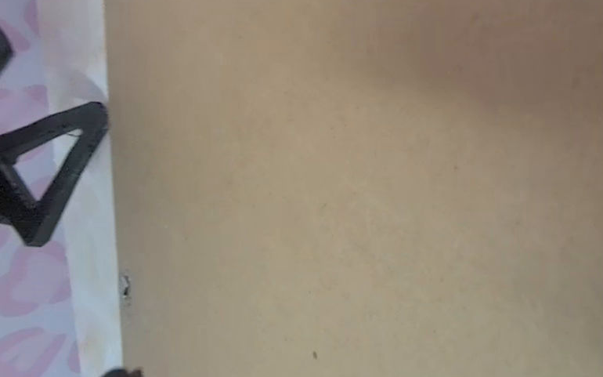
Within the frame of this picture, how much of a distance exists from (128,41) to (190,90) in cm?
6.6

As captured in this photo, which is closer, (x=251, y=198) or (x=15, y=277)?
(x=251, y=198)

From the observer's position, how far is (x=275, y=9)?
0.634ft

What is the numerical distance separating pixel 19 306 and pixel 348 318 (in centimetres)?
40.8

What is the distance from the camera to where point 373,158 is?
0.560 ft

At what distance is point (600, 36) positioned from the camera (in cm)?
10.8

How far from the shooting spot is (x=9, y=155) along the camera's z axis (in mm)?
328

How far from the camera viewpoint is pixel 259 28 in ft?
0.665

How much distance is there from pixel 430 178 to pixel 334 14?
0.060m

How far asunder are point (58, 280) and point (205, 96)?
0.351 meters

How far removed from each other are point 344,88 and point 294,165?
0.041 m

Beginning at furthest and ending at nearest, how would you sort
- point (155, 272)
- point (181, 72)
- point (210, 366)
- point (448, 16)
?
point (155, 272) → point (210, 366) → point (181, 72) → point (448, 16)

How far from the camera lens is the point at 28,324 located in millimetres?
523

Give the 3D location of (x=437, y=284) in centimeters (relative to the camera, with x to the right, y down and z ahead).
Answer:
(4.2, 2.7, 16.1)

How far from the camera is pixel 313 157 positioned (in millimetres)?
193

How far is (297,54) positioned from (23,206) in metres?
0.209

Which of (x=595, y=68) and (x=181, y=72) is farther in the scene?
(x=181, y=72)

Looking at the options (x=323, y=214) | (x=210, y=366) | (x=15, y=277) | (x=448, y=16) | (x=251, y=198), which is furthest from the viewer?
(x=15, y=277)

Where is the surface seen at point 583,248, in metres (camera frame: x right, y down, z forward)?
(0.070, 0.014, 0.124)

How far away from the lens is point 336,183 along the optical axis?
0.187 metres

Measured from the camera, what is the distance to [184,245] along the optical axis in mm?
286

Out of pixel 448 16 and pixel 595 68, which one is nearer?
pixel 595 68

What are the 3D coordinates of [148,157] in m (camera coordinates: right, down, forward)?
(-0.078, -0.018, 0.300)
